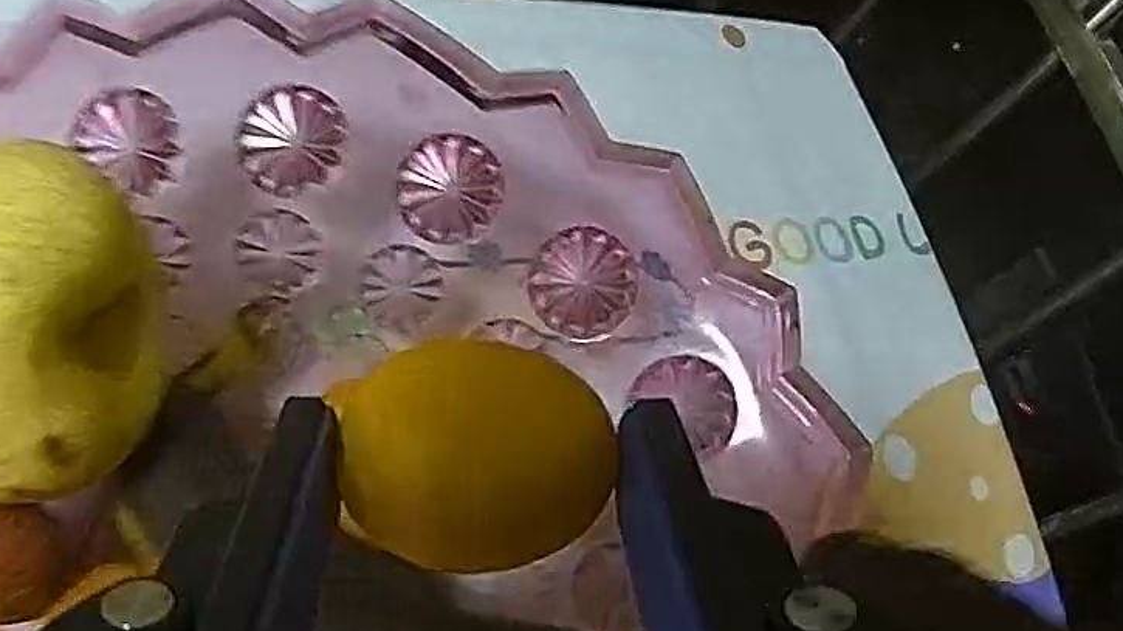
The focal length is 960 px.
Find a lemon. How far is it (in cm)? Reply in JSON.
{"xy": [480, 456], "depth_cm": 11.0}
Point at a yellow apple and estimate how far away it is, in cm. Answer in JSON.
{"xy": [16, 324], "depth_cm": 15.4}
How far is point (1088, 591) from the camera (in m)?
0.411
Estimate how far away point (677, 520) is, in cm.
9.5
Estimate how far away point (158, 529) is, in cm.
18.0
